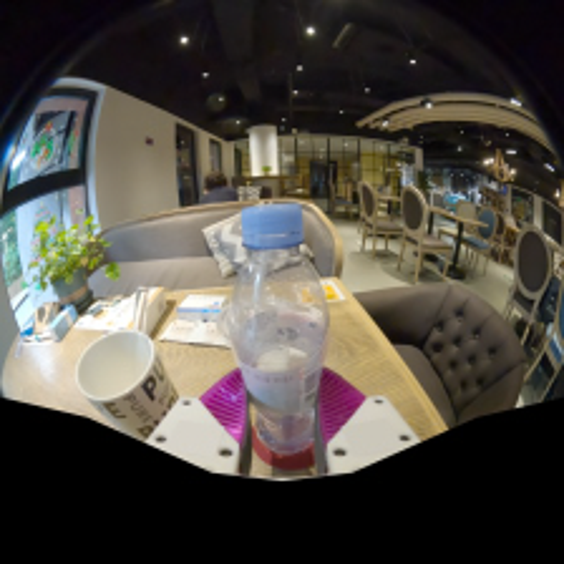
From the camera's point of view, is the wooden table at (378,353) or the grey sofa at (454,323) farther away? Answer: grey sofa
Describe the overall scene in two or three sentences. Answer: This is a wide fisheye view of an indoor seating area that looks like a café or restaurant, with a dark ceiling dotted with small lights. In the foreground is a wooden table with a cup, papers and a potted plant, next to a grey sofa and a dark tufted armchair. More tables and oval-backed chairs fill the room behind.
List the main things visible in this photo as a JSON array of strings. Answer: ["plastic bottle with blue cap", "white cup with dark lettering", "wooden table", "potted plant", "papers", "grey sofa", "patterned cushion", "dark tufted armchair", "chairs with oval backs", "window", "ceiling lights", "gripper"]
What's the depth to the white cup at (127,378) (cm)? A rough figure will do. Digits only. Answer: 16
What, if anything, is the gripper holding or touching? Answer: The gripper is holding a clear plastic bottle with a blue cap.
